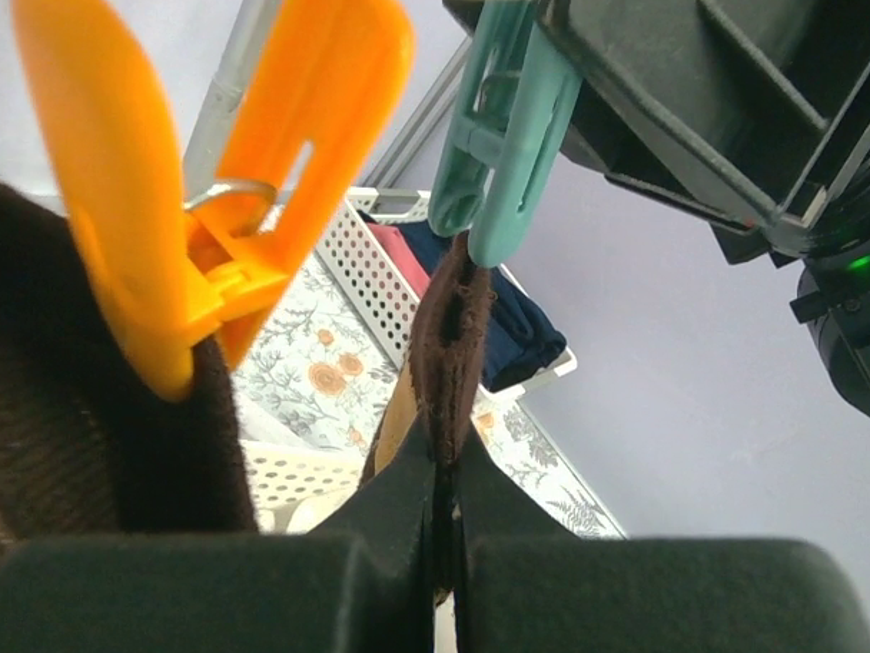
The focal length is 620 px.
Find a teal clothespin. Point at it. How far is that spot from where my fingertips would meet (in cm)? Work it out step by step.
Where the fingertips would meet: pixel (447, 420), depth ≈ 14.9 cm
Teal clothespin: pixel (518, 89), depth ≈ 11.0 cm
Forward = object depth − fingertip depth = 11.0 − 14.9 = -3.9 cm
Right of the fingertips ≈ 1.3 cm
Down from the fingertips ≈ -6.4 cm
Distance = √(forward² + right² + down²) = √((-3.9)² + 1.3² + (-6.4)²) = 7.6 cm
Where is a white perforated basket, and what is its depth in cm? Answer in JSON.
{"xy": [367, 275], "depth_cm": 67.9}
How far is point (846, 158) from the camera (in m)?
0.148
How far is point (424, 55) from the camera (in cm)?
74.8
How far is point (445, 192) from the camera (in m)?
0.133
